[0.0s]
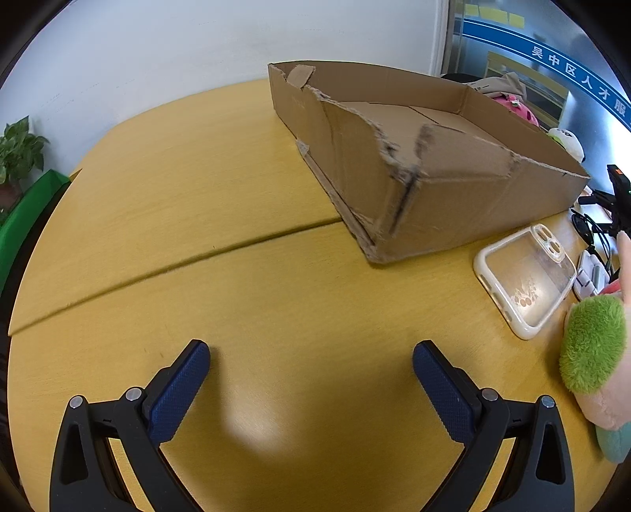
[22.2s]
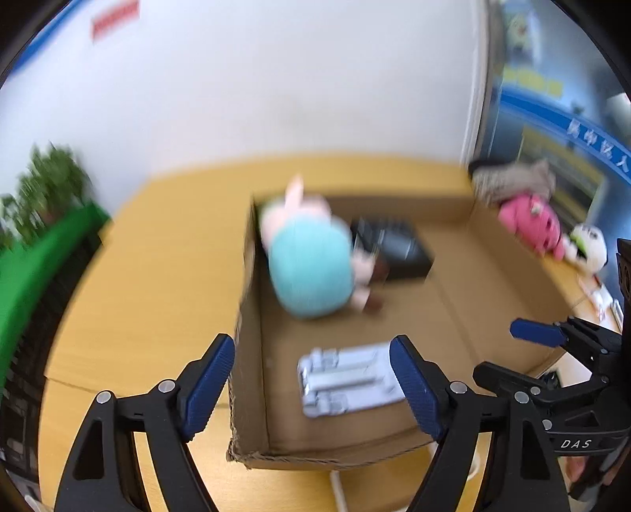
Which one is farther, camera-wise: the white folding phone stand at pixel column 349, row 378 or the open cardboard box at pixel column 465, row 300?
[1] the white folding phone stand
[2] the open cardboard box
2
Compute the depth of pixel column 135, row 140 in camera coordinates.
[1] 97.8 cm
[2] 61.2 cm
2
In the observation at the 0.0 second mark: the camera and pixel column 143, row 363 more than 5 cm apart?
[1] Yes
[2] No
1
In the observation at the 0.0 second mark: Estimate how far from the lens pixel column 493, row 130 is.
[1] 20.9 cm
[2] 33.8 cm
2
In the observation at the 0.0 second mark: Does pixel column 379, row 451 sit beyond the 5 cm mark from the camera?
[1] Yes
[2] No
1
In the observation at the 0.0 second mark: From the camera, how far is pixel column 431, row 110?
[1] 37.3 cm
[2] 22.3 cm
1
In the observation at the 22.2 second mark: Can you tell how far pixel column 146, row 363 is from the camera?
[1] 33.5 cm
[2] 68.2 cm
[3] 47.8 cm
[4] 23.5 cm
4
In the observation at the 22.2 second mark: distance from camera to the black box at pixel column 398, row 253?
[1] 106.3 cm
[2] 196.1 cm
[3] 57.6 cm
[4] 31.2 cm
4
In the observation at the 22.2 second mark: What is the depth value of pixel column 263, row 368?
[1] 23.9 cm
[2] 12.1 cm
1
